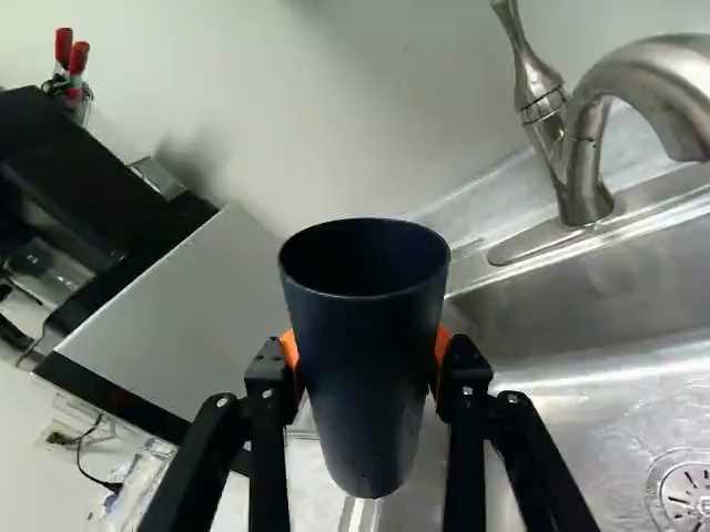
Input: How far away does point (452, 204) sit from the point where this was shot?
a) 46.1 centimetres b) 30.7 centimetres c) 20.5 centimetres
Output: a
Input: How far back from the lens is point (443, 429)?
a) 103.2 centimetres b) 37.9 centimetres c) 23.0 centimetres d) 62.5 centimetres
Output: b
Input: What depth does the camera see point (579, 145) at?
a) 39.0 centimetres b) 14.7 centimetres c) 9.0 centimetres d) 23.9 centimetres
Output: d
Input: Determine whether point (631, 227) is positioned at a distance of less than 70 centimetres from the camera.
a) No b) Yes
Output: b
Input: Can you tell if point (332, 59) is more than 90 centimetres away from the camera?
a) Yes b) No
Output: b
